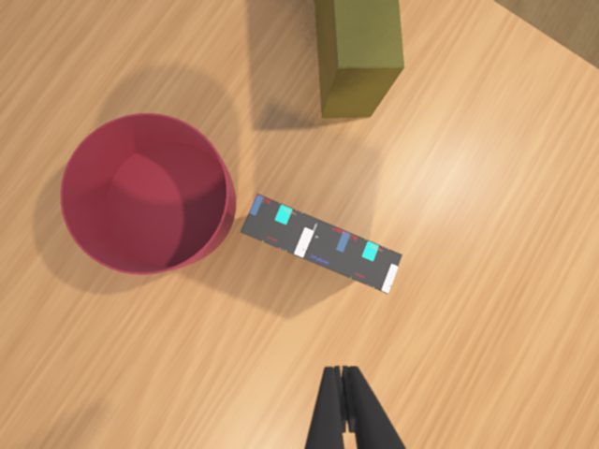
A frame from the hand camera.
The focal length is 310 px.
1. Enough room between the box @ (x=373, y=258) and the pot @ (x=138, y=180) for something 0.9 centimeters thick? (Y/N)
Y
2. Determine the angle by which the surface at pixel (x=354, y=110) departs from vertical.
roughly 0°
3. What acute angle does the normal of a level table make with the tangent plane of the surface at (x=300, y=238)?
roughly 90°
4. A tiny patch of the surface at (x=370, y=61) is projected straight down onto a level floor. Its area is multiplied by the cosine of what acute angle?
roughly 1°
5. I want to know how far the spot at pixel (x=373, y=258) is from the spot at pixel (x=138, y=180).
roughly 19.8 centimeters
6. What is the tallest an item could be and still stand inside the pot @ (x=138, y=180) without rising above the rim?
roughly 4.8 centimeters
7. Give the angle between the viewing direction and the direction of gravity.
roughly 6°
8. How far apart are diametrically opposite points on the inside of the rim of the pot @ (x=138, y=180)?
roughly 10.6 centimeters
